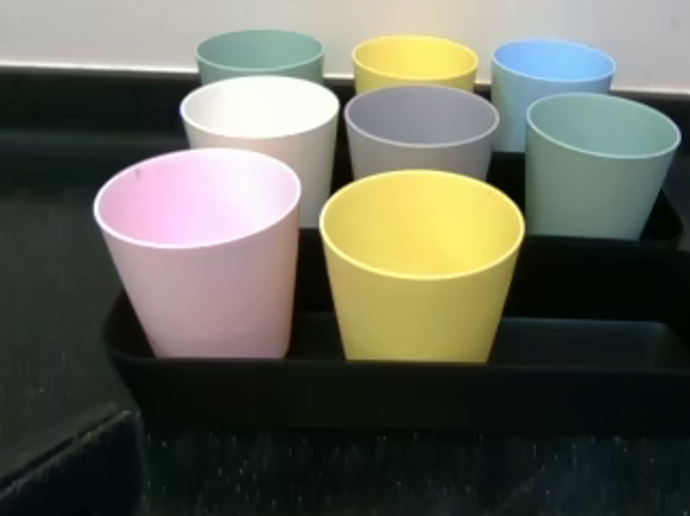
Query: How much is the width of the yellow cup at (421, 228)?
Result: approx. 6.6 centimetres
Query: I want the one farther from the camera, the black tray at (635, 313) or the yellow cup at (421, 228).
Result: the black tray
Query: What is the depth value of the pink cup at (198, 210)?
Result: approx. 28.3 centimetres
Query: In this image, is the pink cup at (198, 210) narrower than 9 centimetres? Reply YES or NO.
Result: YES
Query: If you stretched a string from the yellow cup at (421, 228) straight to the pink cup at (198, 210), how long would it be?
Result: approx. 9.1 centimetres
